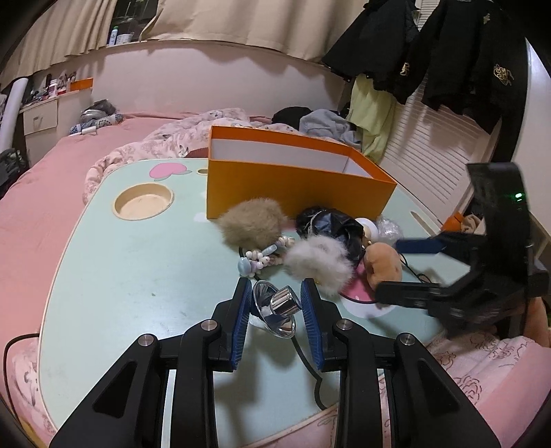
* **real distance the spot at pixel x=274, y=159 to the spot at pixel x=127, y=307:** 11 in
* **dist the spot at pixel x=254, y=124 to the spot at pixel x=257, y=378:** 48 in
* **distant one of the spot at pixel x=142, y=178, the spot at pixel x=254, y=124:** the spot at pixel x=254, y=124
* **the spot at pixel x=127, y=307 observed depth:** 5 in
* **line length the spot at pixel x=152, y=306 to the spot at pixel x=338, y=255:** 6 in
